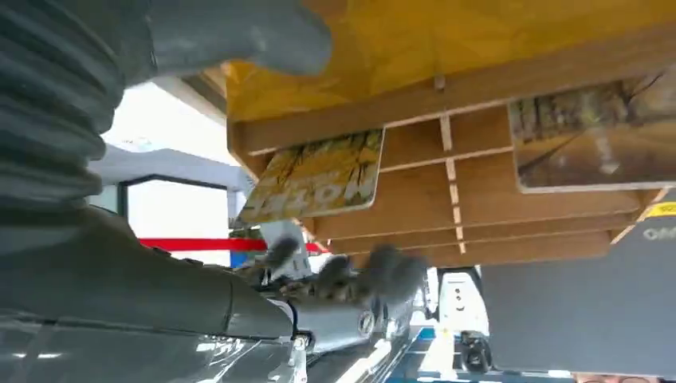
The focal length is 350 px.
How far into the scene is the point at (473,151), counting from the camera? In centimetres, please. 16.2 centimeters
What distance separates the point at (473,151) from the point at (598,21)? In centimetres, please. 6.5 centimeters
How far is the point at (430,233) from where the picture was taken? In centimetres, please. 25.3 centimeters
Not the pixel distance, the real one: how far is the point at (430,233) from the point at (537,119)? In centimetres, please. 13.5 centimeters
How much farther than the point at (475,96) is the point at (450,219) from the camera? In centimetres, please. 8.7 centimeters
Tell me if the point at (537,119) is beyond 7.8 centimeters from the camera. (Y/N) Y
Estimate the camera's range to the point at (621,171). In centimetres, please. 11.2 centimeters
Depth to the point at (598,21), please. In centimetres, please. 12.4 centimeters
